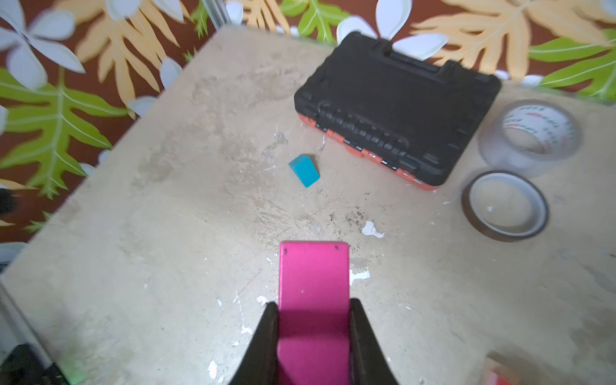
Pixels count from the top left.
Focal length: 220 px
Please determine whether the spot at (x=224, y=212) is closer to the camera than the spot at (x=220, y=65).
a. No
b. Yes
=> b.
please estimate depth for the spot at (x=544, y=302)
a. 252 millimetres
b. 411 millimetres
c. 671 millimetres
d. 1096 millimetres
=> a.
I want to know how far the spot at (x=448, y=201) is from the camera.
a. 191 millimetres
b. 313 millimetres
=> b.
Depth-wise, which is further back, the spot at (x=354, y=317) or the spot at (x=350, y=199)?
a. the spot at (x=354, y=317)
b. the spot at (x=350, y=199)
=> b.
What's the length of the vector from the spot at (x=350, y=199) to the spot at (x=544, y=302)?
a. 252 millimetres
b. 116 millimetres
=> a.
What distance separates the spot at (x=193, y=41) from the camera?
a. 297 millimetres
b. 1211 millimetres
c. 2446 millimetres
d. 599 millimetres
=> d.
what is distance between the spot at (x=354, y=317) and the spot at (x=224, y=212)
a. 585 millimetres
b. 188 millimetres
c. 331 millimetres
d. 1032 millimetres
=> c.
